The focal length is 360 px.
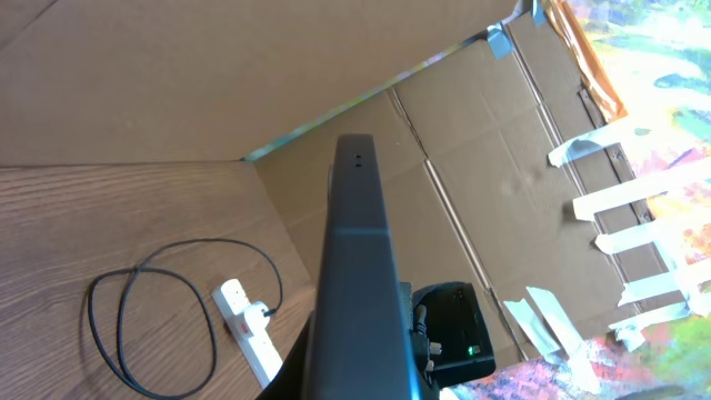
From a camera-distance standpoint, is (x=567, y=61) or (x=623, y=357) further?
(x=623, y=357)

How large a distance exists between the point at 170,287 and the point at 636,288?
103.7cm

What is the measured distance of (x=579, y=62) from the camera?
0.843 metres

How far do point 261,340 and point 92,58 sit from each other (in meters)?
0.521

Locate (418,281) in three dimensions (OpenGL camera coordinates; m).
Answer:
(0.168, -0.220, -0.982)

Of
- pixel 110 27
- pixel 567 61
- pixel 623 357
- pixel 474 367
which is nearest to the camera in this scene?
pixel 474 367

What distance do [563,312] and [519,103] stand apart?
0.542 metres

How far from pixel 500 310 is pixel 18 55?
101.3 cm

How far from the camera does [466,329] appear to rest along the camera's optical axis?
0.254 metres

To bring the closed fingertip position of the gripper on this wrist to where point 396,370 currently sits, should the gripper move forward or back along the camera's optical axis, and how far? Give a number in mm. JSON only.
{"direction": "back", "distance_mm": 40}

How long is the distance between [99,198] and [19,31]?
0.995ft

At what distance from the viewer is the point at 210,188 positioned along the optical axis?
2.593ft

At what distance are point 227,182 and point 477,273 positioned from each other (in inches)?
26.60

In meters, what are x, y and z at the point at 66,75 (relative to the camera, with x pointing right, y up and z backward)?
(-0.277, 0.120, -0.340)

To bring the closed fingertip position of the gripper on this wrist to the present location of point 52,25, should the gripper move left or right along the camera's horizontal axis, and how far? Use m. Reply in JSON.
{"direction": "left", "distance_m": 0.239}

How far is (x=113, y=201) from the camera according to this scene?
545 millimetres

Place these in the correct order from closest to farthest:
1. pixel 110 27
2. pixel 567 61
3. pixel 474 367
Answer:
1. pixel 474 367
2. pixel 110 27
3. pixel 567 61

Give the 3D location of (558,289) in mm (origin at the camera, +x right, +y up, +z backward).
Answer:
(515, -227, -916)

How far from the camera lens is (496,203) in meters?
0.920

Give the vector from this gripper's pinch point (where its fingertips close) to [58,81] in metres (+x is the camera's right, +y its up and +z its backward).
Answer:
(-0.285, 0.148, -0.248)

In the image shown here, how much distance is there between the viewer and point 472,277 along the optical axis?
953mm

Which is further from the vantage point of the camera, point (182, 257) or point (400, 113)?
point (400, 113)

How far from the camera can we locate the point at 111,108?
1.407 feet

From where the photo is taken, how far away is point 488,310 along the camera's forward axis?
3.132 ft

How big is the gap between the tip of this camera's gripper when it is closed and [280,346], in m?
0.734

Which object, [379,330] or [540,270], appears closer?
[379,330]

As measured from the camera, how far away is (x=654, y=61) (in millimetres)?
814
